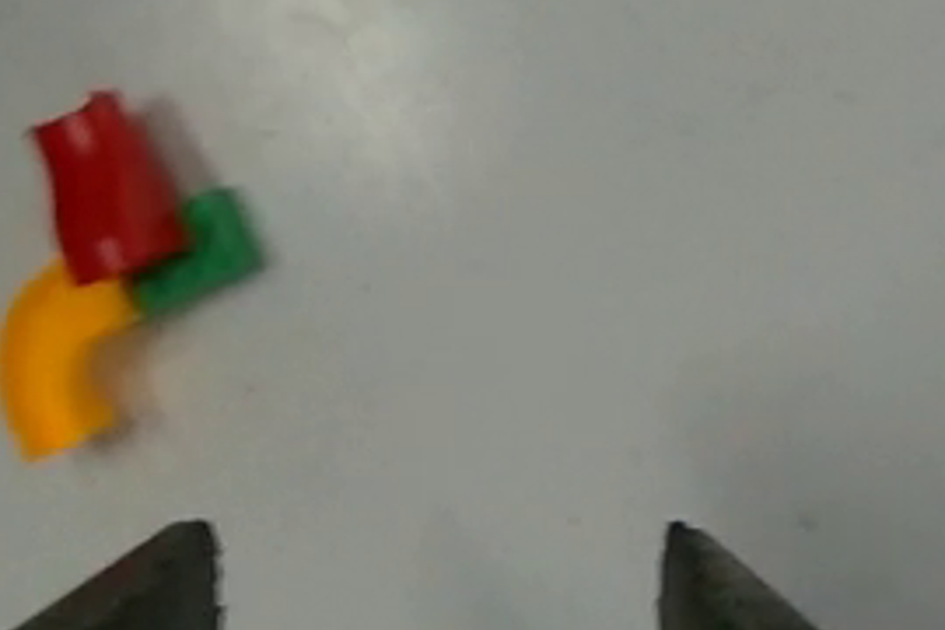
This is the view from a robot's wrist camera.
<question>After a quarter turn to the right, which edge would the green brick at (225, 250) be closer to, the bottom or top?</question>
<answer>top</answer>
<question>To look directly at the red lego at (117, 215), should a person facing the camera head-on turn right or left?</question>
<answer>right</answer>
<question>If the green brick at (225, 250) slid sideways at a constant speed, which way, left or right, would get it out of the photo later?</question>
<answer>right</answer>
<question>Sliding the camera sideways to centre the red lego at (117, 215), which way should it move, right or left?</question>
<answer>left</answer>
